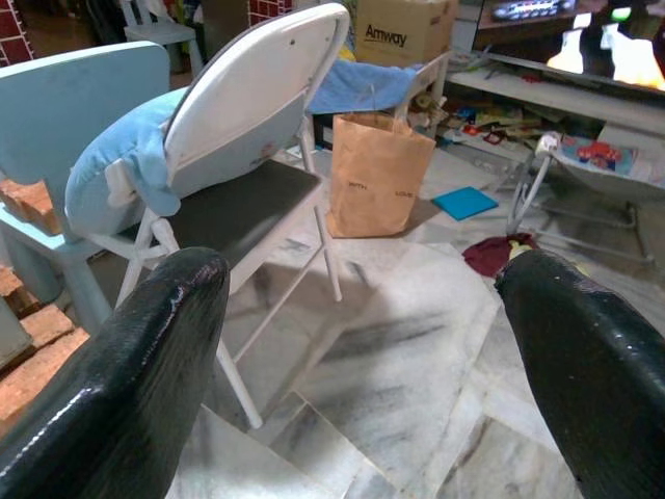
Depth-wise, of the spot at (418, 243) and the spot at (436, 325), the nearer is the spot at (436, 325).
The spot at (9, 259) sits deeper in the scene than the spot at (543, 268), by 37.4 inches.
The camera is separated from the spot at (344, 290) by 45.3 inches.
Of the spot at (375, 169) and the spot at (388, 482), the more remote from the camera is the spot at (375, 169).
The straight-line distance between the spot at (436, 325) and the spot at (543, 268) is 40.6 inches.
